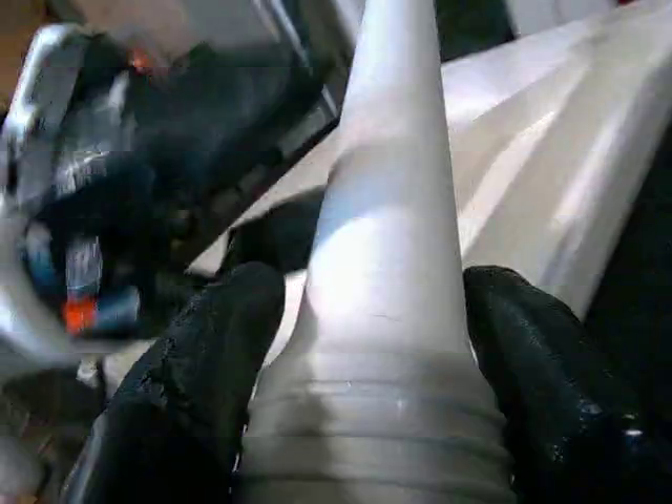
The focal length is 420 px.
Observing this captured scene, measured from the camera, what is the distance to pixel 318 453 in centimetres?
6.4

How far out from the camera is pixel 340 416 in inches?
2.61

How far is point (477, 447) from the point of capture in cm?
6.6

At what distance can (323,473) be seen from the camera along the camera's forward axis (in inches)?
2.43

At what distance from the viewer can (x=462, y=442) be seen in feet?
0.213

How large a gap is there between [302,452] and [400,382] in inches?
0.75

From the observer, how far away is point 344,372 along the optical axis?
7.1 centimetres

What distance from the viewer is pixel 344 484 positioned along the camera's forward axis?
60 mm

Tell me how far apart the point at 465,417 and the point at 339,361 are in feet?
0.075

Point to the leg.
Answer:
(394, 158)

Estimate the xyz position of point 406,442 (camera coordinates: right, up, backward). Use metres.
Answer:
(0.011, -0.028, -0.063)

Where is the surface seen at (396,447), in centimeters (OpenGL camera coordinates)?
(0.9, -2.9, -6.2)

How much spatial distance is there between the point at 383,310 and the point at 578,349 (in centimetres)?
3.3

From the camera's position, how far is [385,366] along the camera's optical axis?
0.070m
